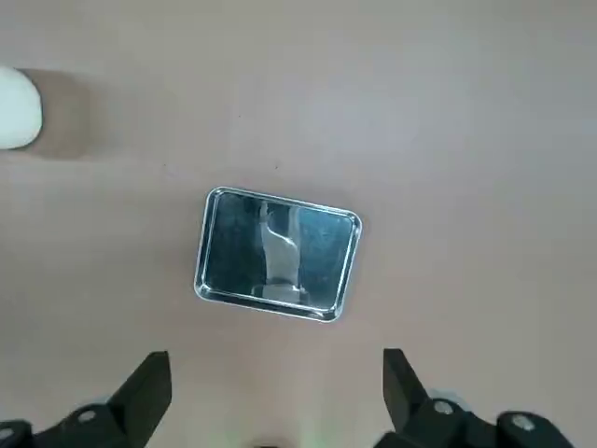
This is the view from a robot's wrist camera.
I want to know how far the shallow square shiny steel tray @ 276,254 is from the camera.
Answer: 63 cm
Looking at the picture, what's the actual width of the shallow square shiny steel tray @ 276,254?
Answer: 27 cm
